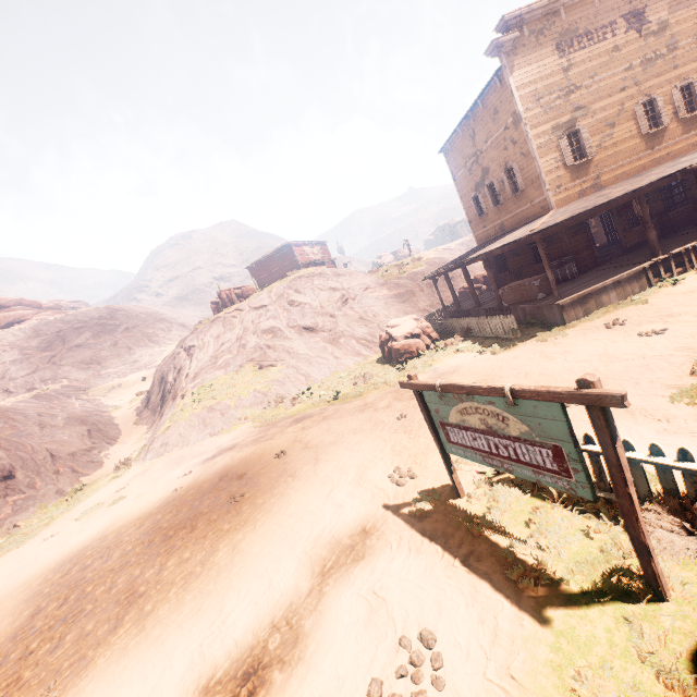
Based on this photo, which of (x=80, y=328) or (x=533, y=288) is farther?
(x=80, y=328)

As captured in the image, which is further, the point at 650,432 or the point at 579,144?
the point at 579,144

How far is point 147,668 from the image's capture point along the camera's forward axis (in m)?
5.29

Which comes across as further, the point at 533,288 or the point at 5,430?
the point at 5,430

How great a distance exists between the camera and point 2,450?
21562 millimetres

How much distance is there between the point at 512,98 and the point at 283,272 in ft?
113

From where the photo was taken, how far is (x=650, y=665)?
9.45ft

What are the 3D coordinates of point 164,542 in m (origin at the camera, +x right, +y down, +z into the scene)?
(-4.90, 5.19, 9.30)

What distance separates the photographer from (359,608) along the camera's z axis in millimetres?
4703

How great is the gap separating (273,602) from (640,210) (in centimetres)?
1664

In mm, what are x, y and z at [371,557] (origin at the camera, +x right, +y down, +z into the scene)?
(373, 3326, 5559)

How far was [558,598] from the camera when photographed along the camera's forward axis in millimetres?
3820

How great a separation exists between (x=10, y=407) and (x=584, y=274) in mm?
42017

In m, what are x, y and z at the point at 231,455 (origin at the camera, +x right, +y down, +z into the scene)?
(-4.97, 4.56, 14.80)

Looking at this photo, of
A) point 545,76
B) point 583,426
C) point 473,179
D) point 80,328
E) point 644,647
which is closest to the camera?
point 644,647

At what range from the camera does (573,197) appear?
1653 cm

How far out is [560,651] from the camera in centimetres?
334

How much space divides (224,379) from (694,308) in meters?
22.9

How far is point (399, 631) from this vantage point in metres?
4.15

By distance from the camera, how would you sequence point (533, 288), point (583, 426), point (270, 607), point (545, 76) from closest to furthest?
point (270, 607)
point (583, 426)
point (533, 288)
point (545, 76)

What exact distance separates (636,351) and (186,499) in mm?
14083

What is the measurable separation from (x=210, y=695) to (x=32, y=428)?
96.1 feet

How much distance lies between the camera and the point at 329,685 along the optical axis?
12.6ft
